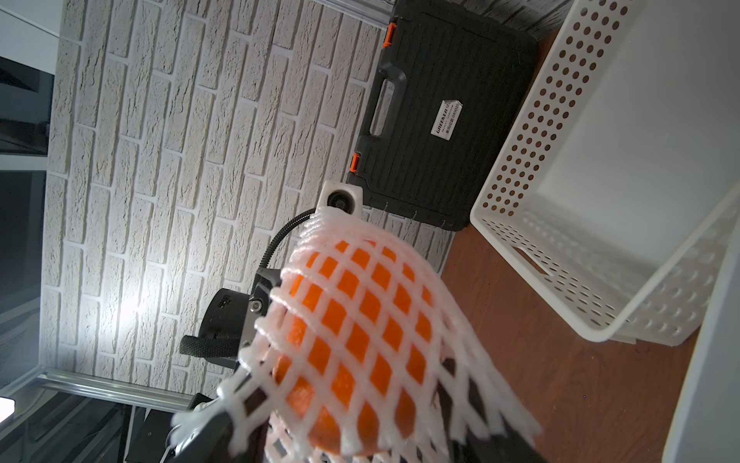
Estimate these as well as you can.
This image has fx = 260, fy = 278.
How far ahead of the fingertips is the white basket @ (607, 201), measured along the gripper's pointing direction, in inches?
8.7 in
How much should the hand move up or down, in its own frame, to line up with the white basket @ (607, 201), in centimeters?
Down 2.2 cm
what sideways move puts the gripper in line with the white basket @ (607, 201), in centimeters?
Right 28.9 cm
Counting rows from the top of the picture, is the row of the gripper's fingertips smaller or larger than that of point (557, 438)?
Smaller
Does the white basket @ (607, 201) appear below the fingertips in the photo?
No
